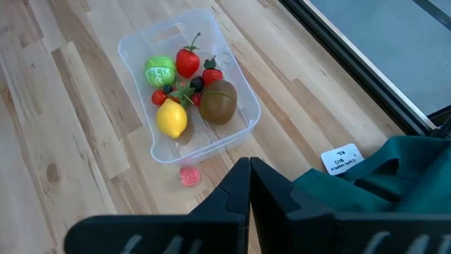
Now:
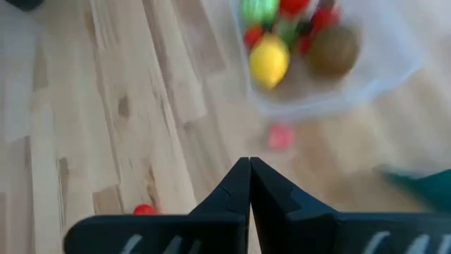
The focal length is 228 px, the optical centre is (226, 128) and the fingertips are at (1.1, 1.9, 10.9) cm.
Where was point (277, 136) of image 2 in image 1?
[188, 175]
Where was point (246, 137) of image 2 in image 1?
[165, 179]
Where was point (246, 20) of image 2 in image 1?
[151, 86]
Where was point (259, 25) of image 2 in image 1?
[161, 90]
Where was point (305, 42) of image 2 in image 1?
[197, 99]
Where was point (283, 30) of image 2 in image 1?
[180, 92]
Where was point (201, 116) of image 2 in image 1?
[125, 168]
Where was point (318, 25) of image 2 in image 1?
[205, 85]
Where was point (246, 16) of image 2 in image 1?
[150, 82]
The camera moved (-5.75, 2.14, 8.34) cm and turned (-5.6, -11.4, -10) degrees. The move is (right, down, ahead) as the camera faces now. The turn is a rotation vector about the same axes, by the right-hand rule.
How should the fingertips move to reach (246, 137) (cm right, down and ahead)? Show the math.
Match in image 1: (165, 179)
Lens distortion: small
Without the rotation = (165, 179) rotated by (5.6, 11.4, 10) degrees = (207, 148)
Parallax in x = 207 - 246 = -39 px
Pixels from centre = 207 - 226 = -19 px
Depth = (focal length × move right - pixels from centre × move ahead) / parallax = (228 × (-5.75) - (-19) × 8.34) / (-39) = (-1311 - (-158.46)) / (-39) = -1152.54 / (-39) = 29.6 cm
Right of the camera = (x - centre x) × depth / focal length = (246 - 226) × 29.6 / 228 = 2.6 cm
Down from the camera = (y - centre y) × depth / focal length = (137 - 128) × 29.6 / 228 = 1.2 cm
Offset = (right, down, depth) - fingertips = (2.6, 1.2, 29.6) - (1.1, 1.9, 10.9) = (1.5, -0.7, 18.7) cm
Would closing now pinch that exact spot? no
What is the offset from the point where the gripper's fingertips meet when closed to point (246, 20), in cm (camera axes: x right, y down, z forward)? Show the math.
Match in image 1: (151, 86)
Lens distortion: small
Without the rotation = (151, 86) rotated by (5.6, 11.4, 10) degrees = (207, 56)
Parallax in x = 207 - 246 = -39 px
Pixels from centre = 207 - 226 = -19 px
Depth = (focal length × move right - pixels from centre × move ahead) / parallax = (228 × (-5.75) - (-19) × 8.34) / (-39) = (-1311 - (-158.46)) / (-39) = -1152.54 / (-39) = 29.6 cm
Right of the camera = (x - centre x) × depth / focal length = (246 - 226) × 29.6 / 228 = 2.6 cm
Down from the camera = (y - centre y) × depth / focal length = (20 - 128) × 29.6 / 228 = -14.0 cm
Offset = (right, down, depth) - fingertips = (2.6, -14.0, 29.6) - (1.1, 1.9, 10.9) = (1.5, -15.9, 18.7) cm
Would closing now pinch that exact spot? no
